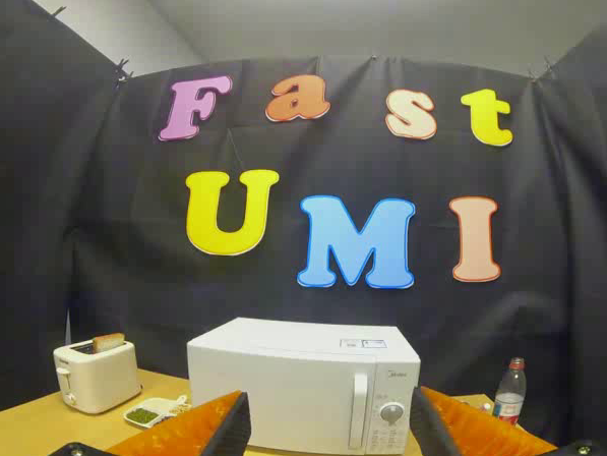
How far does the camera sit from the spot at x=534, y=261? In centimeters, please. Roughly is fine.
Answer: 85 cm
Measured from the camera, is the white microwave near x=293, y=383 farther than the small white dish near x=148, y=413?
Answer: No
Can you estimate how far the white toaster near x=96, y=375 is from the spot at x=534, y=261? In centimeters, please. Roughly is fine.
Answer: 124 cm
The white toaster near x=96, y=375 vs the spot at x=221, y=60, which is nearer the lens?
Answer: The white toaster near x=96, y=375
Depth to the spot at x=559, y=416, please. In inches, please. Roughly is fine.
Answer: 25 in
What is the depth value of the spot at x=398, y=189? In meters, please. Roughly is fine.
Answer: 1.00 m
